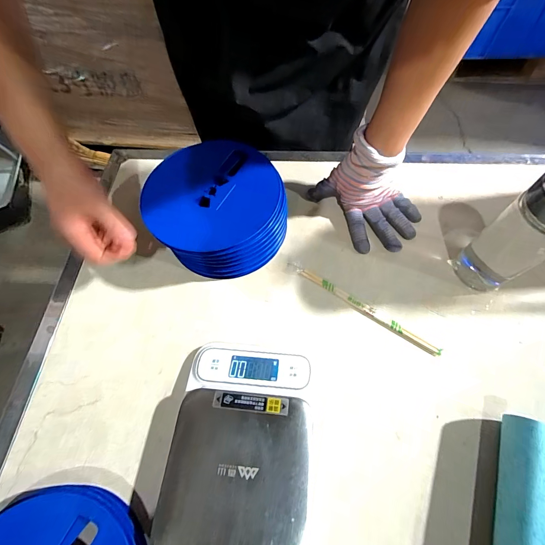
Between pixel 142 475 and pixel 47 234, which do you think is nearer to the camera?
pixel 142 475

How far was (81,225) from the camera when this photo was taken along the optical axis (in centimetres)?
32.7

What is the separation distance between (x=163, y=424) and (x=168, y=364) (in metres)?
0.065

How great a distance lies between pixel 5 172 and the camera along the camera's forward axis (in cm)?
119.9

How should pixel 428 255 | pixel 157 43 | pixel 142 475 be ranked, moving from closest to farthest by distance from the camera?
pixel 142 475 < pixel 428 255 < pixel 157 43

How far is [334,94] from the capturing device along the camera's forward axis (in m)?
0.527

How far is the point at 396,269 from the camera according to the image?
0.405 metres

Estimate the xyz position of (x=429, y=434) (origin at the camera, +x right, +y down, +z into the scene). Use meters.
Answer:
(0.175, 0.178, 0.320)

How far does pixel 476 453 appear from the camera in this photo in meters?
0.309

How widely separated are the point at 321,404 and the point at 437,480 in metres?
0.135

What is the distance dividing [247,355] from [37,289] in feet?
3.232

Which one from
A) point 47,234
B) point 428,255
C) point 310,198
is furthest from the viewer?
point 47,234

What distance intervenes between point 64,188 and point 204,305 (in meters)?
0.197

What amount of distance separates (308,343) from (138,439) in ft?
0.713

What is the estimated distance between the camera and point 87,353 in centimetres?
39.1

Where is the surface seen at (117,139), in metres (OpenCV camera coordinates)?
(-0.514, -0.447, 1.019)

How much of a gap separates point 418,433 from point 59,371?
16.87 inches

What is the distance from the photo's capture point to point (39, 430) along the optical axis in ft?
1.156

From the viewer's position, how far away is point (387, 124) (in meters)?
0.332

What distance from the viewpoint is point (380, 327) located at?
0.369 meters

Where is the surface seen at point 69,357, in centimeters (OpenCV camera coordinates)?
(-25.2, 10.6, 38.9)

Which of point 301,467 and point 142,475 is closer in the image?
point 301,467

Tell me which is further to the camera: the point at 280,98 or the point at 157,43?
the point at 157,43
